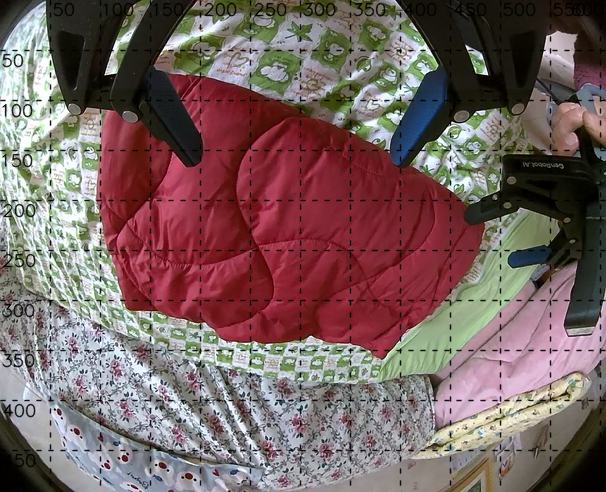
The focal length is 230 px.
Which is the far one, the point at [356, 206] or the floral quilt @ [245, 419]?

floral quilt @ [245, 419]

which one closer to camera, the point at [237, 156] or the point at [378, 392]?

point at [237, 156]

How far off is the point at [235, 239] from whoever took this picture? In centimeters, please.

20.1

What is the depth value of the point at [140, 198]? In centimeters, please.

17.9

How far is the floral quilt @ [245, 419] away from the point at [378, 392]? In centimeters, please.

41.1

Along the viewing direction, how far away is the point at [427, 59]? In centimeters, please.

19.7

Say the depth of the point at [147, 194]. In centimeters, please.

17.9

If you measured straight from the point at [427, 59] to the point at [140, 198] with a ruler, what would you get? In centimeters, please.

35.7

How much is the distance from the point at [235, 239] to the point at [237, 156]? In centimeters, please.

7.3

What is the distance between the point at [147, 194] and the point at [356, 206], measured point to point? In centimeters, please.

19.0

